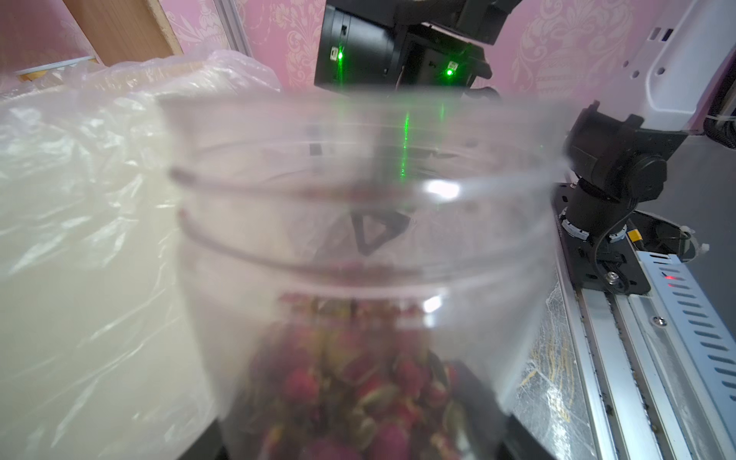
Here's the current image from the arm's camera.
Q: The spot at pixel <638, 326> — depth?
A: 268 mm
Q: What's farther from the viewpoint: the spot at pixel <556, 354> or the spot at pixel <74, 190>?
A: The spot at pixel <556, 354>
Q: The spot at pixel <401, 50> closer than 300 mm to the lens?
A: Yes
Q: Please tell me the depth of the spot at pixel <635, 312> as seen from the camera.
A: 277 mm
